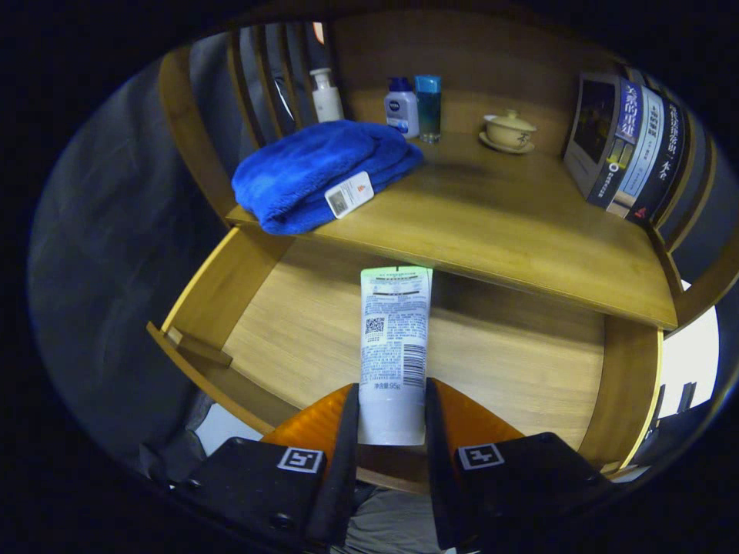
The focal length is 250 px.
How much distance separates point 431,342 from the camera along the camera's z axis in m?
0.306

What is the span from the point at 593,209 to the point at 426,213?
241 millimetres

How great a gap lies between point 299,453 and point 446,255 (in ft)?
0.642

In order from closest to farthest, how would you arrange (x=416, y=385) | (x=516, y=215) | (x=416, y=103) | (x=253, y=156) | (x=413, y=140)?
(x=416, y=385), (x=516, y=215), (x=253, y=156), (x=416, y=103), (x=413, y=140)

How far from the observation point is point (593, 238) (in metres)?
0.196

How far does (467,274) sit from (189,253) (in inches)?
38.98

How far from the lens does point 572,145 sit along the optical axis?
0.255 m

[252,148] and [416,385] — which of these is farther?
[252,148]

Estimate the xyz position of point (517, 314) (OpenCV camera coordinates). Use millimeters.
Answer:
(203, 58, 301)

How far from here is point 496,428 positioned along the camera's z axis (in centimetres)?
7.3

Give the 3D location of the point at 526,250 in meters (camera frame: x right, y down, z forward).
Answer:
(0.145, -0.030, 0.200)

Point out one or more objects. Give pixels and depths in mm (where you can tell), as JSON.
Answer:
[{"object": "white bottle", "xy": [326, 95]}, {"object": "white tube", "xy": [395, 346], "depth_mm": 133}, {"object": "folded blue towel", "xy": [321, 173], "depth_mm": 211}, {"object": "drawer", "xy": [293, 331], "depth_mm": 343}, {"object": "wooden countertop", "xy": [509, 223], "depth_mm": 226}, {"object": "blue bottle", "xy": [428, 106], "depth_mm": 314}]

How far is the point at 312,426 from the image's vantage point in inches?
3.49

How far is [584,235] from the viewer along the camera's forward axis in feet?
0.655

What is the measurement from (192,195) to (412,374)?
1.023 metres

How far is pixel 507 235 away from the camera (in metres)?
0.215

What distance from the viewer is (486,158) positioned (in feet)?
1.078

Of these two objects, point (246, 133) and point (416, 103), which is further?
point (416, 103)
